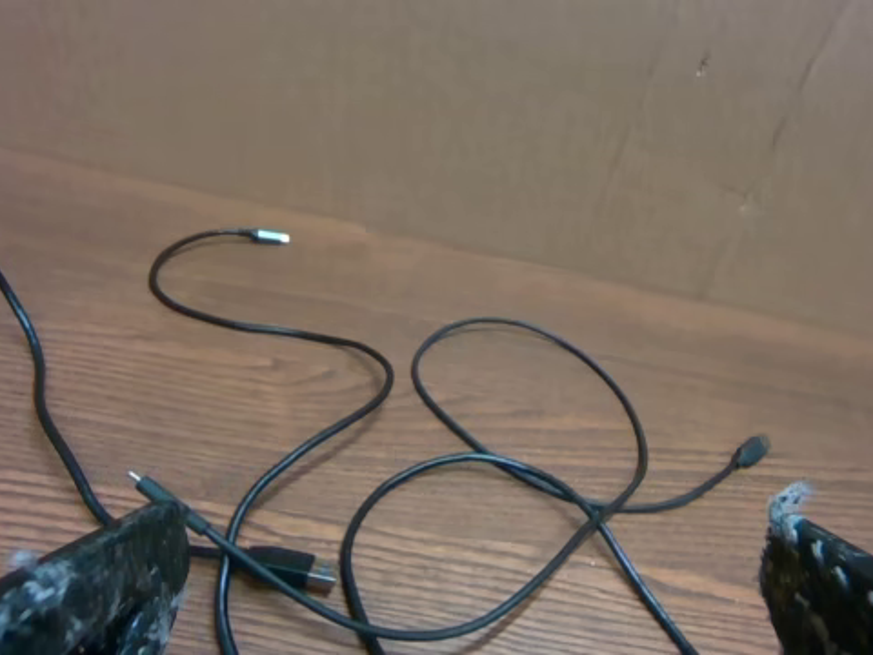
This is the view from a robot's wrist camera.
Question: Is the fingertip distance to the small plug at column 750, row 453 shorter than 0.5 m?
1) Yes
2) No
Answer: 1

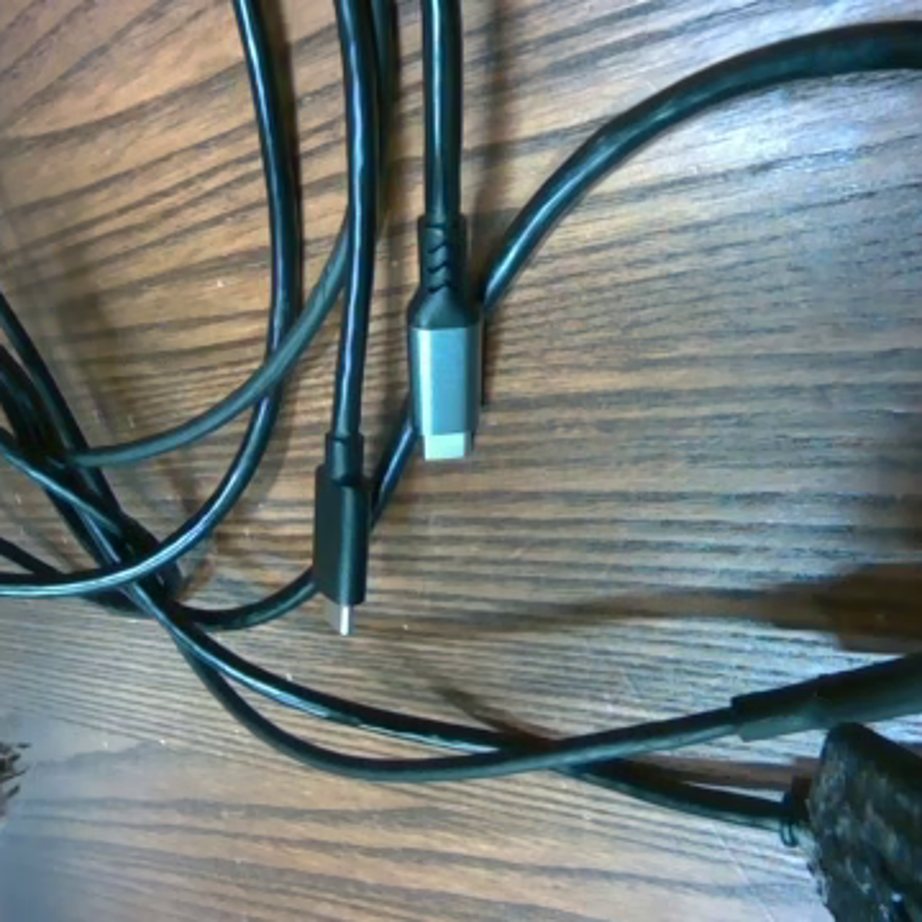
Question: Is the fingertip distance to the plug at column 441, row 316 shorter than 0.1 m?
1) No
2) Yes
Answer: 2

